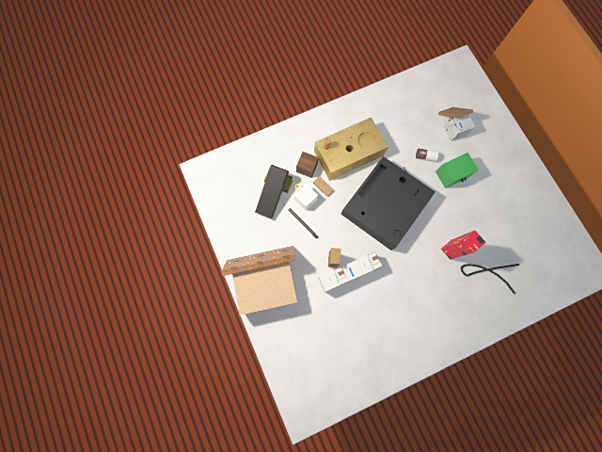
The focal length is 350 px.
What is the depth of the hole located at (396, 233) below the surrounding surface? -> approx. 0.006 meters
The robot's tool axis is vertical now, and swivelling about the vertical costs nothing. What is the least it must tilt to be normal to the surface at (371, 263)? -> approx. 0°
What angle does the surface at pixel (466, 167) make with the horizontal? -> approx. 0°
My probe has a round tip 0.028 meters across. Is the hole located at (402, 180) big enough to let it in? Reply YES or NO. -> NO
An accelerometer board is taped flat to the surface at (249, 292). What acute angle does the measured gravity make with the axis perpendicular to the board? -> approx. 0°
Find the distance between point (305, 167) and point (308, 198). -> approx. 0.079 meters
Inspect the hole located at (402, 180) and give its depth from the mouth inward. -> approx. 0.026 meters
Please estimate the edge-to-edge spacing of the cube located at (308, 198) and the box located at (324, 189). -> approx. 0.023 meters
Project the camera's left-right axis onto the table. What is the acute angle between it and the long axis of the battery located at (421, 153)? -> approx. 10°
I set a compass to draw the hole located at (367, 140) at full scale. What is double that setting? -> approx. 0.045 meters
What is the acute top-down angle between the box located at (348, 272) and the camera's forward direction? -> approx. 67°
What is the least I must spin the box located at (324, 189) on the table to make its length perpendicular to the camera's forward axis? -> approx. 45°
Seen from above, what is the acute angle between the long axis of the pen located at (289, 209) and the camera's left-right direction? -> approx. 46°
